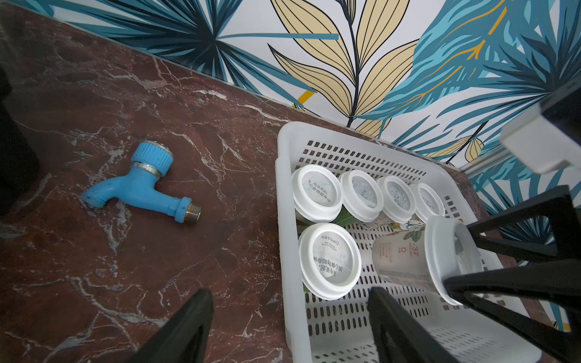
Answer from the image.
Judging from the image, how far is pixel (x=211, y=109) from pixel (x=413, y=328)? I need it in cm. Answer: 36.5 cm
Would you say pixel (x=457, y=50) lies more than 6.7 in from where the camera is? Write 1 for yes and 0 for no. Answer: 1
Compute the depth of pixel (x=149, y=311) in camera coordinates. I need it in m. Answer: 0.193 m
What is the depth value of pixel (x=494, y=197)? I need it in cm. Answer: 67.2 cm
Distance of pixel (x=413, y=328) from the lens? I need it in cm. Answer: 6.8 cm
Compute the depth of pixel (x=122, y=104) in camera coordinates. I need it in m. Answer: 0.281 m
